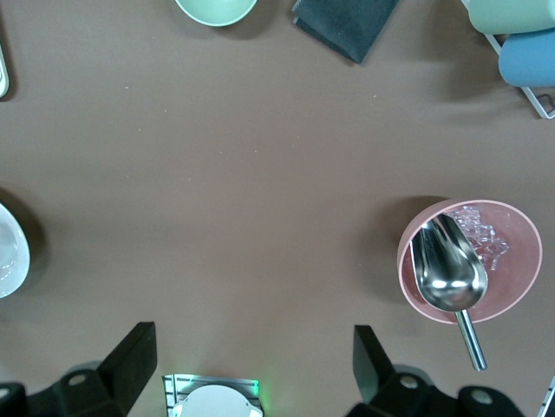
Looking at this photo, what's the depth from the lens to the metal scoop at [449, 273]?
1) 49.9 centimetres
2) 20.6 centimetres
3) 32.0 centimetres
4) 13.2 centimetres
1) 49.9 centimetres
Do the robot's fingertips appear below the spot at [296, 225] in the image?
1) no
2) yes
2) yes
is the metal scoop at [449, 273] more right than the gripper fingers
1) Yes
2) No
1) Yes
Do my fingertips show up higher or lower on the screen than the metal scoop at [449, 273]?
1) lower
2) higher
1) lower
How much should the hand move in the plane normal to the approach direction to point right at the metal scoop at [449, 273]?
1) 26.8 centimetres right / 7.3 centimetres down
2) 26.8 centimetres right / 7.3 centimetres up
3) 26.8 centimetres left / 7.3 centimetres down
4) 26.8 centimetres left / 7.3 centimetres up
1) 26.8 centimetres right / 7.3 centimetres down
